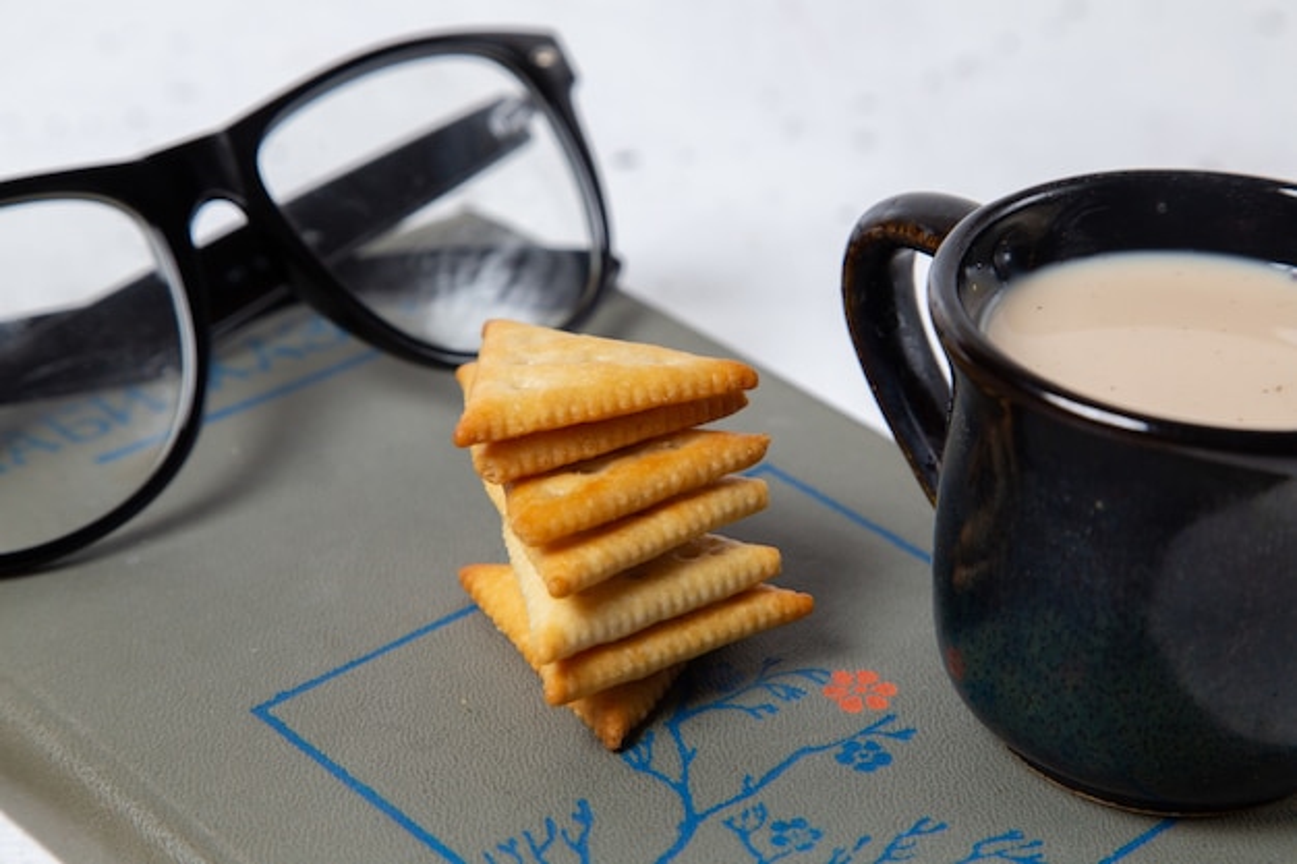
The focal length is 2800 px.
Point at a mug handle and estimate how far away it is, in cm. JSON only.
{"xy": [900, 322], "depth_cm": 37.4}
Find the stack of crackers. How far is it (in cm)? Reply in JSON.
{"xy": [616, 514], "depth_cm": 35.8}
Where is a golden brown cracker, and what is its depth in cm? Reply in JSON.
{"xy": [579, 380], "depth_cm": 36.5}
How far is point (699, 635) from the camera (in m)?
0.368
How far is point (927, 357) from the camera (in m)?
0.374
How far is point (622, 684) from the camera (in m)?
0.373
